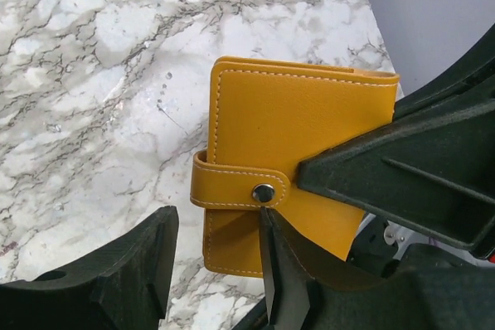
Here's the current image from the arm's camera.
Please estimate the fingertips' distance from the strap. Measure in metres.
0.017 m
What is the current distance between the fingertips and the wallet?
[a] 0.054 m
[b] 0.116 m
[a]
